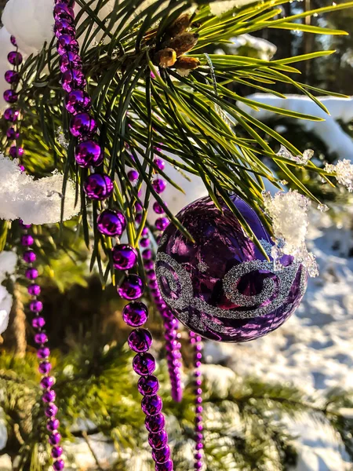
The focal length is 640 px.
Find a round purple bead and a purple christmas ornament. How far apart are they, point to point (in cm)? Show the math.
Round purple bead: at (111, 223), depth ≈ 20.3 cm
Purple christmas ornament: at (225, 275), depth ≈ 25.8 cm
Offset in the image plane ≈ 4.5 cm
Depth offset = 25.8 − 20.3 = 5.5 cm
Straight-line distance = √(offset in the image plane² + depth offset²) = √(4.5² + 5.5²) = 7.1 cm
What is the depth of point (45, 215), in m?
0.259
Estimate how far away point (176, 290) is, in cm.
26.5
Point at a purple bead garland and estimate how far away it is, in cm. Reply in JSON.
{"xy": [110, 220], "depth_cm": 20.3}
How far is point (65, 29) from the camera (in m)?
0.219
